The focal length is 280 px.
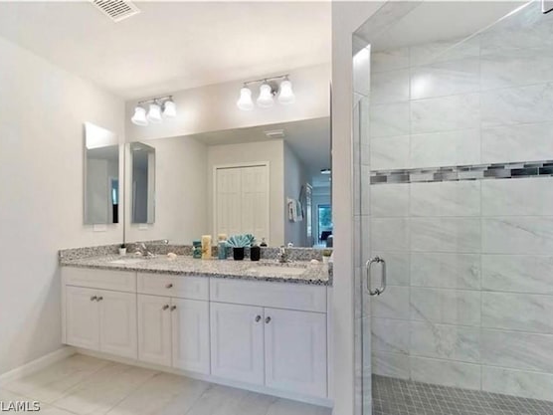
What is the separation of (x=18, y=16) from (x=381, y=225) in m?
2.71

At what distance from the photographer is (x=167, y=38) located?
199 centimetres

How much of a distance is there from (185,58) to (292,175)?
4.11 ft

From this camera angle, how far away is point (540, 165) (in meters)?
1.64

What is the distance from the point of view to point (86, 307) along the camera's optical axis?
230 centimetres

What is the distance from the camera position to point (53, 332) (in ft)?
7.71

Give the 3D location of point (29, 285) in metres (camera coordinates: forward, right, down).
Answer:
(2.18, -1.85, 0.58)

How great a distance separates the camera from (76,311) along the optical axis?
7.71 feet

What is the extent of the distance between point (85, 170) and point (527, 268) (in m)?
3.49

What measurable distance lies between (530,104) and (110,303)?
125 inches

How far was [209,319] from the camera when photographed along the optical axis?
187 centimetres

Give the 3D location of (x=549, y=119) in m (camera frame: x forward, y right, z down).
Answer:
(1.62, 1.65, -0.53)

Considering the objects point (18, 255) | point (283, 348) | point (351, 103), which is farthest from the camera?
point (18, 255)

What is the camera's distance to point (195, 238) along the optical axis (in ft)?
8.56

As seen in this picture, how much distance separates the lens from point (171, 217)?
2747 millimetres

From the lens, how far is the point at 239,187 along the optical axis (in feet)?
8.16

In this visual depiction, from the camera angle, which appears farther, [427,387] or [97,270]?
[97,270]

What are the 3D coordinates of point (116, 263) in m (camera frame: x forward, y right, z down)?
(2.32, -1.29, 0.45)

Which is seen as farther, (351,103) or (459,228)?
(459,228)

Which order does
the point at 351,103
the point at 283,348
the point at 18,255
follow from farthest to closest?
the point at 18,255 > the point at 283,348 > the point at 351,103

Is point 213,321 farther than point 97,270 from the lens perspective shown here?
No

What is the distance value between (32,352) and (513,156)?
12.0 ft

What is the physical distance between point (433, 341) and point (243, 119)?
2273mm
